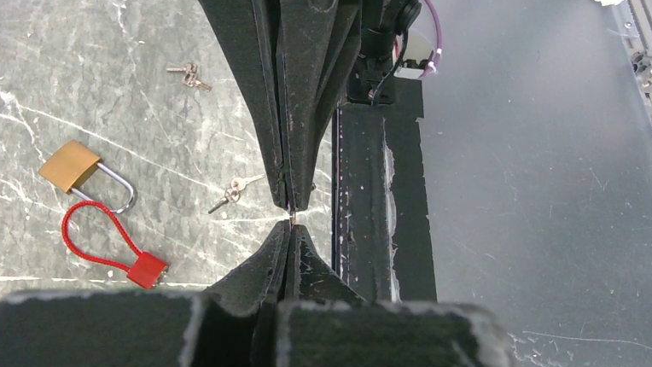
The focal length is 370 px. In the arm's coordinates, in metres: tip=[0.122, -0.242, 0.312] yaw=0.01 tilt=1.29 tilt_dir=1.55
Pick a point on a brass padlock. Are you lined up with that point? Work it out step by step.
Brass padlock: pixel (72, 164)
Where the gripper would land if lowered straight down: (281, 304)
Error right in the image ≈ -0.258 m
Error up in the image ≈ 0.155 m
Image right, in the arm's axes = (cos(yaw), sin(yaw)) = (cos(0.01), sin(0.01)) = (1.000, 0.010)
Image up, in the arm's axes = (-sin(yaw), cos(yaw)) = (-0.010, 1.000)
Move = error right × image right + error up × image up = -0.258 × (1.000, 0.010) + 0.155 × (-0.010, 1.000) = (-0.260, 0.152) m
Target = tip + move = (0.122, -0.242) + (-0.260, 0.152) = (-0.138, -0.090) m
Length of the move = √((-0.260)² + 0.152²) = 0.301 m
Lined up (within 0.02 m)? 0.301 ≥ 0.02, so no
